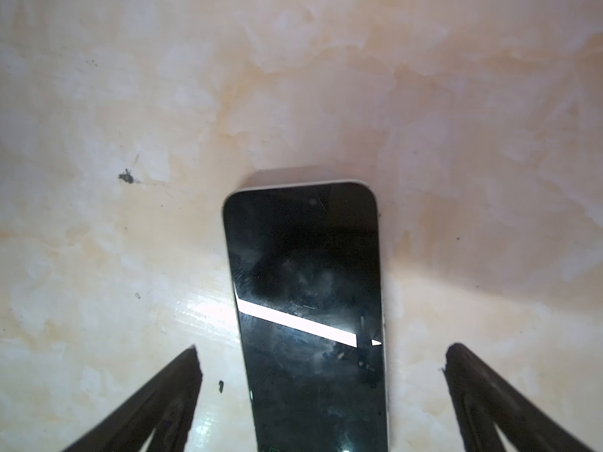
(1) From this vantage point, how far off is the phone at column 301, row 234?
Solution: 11.5 cm
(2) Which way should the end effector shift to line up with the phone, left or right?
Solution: left
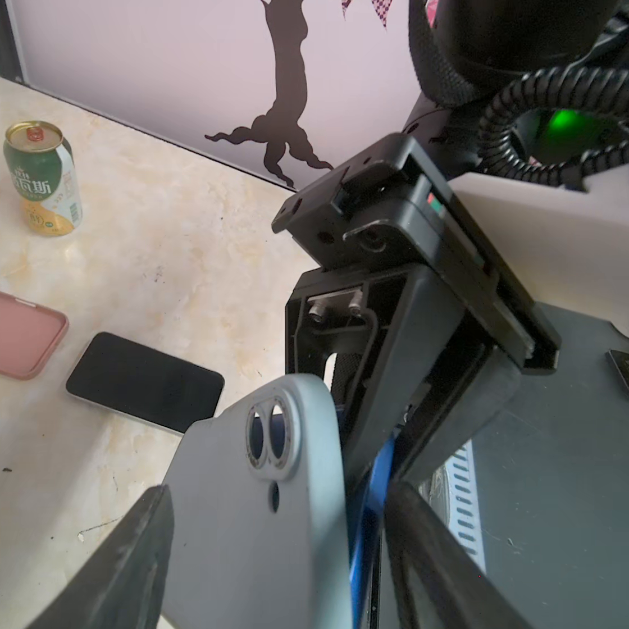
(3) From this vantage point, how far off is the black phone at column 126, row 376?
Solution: 38.8 cm
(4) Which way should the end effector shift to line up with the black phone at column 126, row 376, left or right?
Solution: left
